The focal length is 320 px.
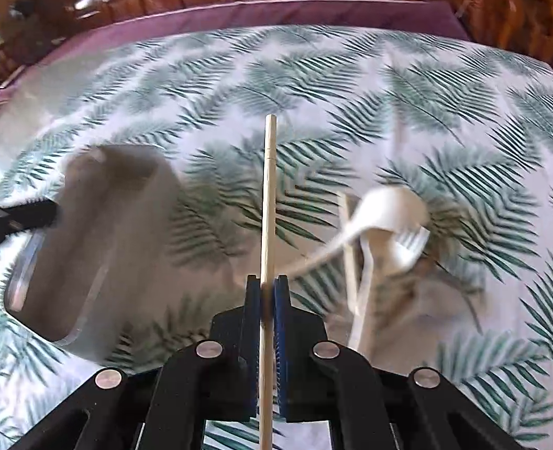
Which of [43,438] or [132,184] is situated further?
[132,184]

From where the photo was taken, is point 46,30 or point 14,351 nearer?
point 14,351

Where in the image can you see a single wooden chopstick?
(267, 221)

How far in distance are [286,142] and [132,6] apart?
142.7 cm

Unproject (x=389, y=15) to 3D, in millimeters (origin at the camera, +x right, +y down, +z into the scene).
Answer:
(351, -629, 788)

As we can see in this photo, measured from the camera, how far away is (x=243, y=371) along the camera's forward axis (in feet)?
0.251

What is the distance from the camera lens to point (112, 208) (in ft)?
1.074

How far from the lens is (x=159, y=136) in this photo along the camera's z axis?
1.290 feet

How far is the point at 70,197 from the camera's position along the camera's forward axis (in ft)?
0.983

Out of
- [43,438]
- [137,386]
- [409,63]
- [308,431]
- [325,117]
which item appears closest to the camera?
[43,438]

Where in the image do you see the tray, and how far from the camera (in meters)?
[85,263], 0.289 meters

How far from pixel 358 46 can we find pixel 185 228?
1.348 feet

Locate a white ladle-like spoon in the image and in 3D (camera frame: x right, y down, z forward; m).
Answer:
[384,215], at (0.086, -0.007, 0.248)

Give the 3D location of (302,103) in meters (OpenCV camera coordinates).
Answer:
(0.034, -0.154, 0.390)

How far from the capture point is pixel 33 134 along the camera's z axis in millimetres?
482

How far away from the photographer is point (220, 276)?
0.880ft

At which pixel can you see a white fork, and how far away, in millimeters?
[405,247], 248 millimeters

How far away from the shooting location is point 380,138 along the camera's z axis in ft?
1.106

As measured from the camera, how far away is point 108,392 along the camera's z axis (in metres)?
0.062

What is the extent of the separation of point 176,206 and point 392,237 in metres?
0.209

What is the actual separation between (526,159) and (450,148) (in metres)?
0.106
